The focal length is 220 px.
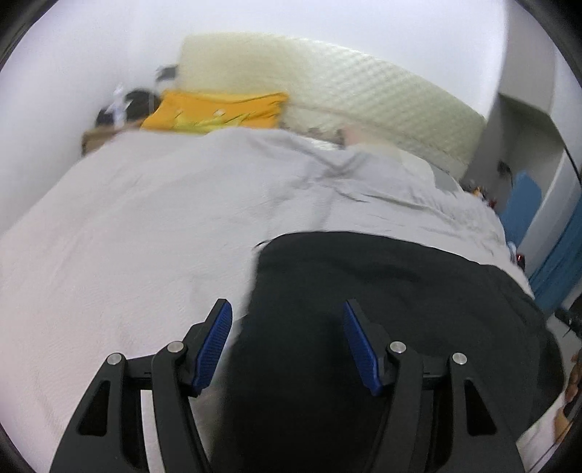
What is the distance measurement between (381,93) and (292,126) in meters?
0.49

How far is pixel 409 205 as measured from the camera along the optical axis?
0.60 metres

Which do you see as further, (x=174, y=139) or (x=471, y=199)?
(x=471, y=199)

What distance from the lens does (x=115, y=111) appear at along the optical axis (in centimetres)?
68.5

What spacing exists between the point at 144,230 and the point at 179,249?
0.288 ft

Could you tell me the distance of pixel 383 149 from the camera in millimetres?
800

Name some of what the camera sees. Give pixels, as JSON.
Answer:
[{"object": "black garment", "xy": [382, 309]}]

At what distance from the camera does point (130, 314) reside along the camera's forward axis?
0.23m

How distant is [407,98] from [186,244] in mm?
1170

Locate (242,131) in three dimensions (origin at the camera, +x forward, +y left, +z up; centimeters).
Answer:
(59.6, 13.3, 33.5)

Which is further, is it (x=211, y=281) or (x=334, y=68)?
(x=334, y=68)

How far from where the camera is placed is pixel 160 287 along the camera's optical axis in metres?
0.27

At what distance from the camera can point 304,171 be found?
54.3cm

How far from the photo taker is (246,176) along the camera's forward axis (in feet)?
1.60

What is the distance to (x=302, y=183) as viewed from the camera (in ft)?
1.71

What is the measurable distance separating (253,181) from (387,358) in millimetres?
464

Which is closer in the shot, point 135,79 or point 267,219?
point 267,219

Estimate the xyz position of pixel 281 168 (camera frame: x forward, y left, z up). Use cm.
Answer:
(53.4, 1.3, 18.8)
